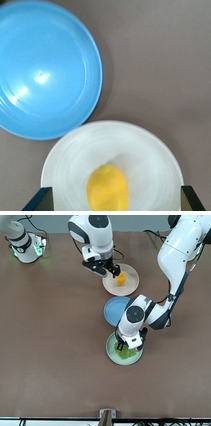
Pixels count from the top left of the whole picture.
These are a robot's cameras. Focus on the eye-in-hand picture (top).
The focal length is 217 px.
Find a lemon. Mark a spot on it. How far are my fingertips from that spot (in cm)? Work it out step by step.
Where the fingertips would meet: at (116, 190), depth: about 16.4 cm
Lemon: at (107, 193), depth: about 29.9 cm
Ahead = object depth - fingertip depth = 29.9 - 16.4 = 13.5 cm
Right of the fingertips: about -2.2 cm
Down from the fingertips: about 5.4 cm
Straight-line distance = sqrt(ahead^2 + right^2 + down^2) = sqrt(13.5^2 + (-2.2)^2 + 5.4^2) = 14.7 cm
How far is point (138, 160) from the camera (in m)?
0.339
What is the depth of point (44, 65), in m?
0.322
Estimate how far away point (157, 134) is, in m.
0.347
